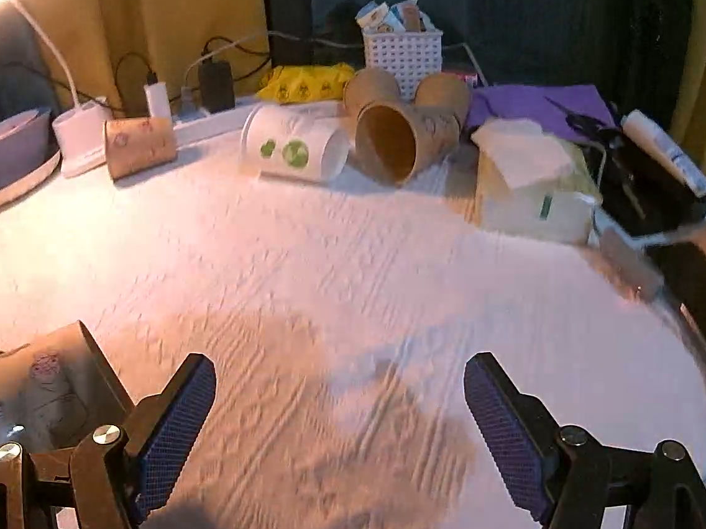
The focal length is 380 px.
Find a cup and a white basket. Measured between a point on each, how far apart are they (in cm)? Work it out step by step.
Cup: at (284, 142), depth ≈ 32.0 cm
White basket: at (412, 55), depth ≈ 42.8 cm
Offset in the image plane ≈ 20.5 cm
Depth offset = 42.8 - 32.0 = 10.8 cm
Straight-line distance = √(offset in the image plane² + depth offset²) = √(20.5² + 10.8²) = 23.2 cm
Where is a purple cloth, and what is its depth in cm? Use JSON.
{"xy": [505, 100], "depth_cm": 42.3}
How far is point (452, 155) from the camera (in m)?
0.375
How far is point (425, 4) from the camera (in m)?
0.567
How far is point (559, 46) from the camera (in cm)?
72.5
